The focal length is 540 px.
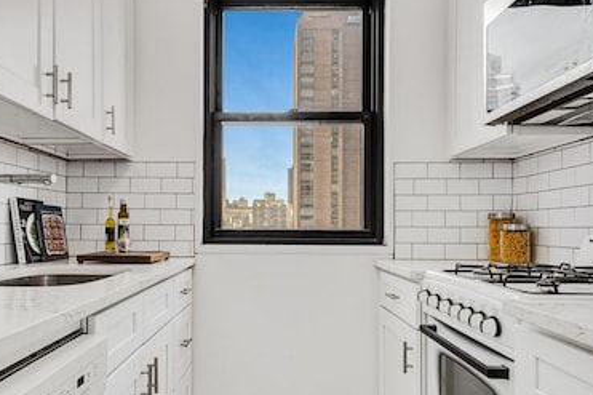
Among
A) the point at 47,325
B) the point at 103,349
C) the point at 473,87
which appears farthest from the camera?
the point at 473,87

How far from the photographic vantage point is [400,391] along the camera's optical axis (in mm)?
2284

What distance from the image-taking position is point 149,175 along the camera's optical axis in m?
2.76

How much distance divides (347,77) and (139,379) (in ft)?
6.58

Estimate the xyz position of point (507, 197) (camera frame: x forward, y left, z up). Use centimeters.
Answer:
(280, -105, -1)

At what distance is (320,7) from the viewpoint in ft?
9.84

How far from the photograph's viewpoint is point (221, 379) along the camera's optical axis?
2.67 m

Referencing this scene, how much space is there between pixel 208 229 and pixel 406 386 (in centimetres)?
126

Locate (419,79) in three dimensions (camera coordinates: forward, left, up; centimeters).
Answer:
(285, -62, 60)

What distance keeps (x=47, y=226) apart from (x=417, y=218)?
1801mm

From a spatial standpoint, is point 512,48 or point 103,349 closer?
point 103,349

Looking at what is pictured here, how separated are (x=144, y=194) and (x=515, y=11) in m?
1.84

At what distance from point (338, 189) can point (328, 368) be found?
95 cm

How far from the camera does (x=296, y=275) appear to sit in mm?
2740

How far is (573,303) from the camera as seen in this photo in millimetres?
1164

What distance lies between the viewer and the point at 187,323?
2.52m

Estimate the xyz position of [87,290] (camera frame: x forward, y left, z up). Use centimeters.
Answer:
(134, 54, -24)

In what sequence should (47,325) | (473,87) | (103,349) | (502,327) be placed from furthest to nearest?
(473,87) → (502,327) → (103,349) → (47,325)

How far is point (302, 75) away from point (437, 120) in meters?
0.76

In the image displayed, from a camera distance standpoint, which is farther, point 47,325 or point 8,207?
point 8,207

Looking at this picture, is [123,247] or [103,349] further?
[123,247]

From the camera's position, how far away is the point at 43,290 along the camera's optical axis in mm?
1320

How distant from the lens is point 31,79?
1.59m
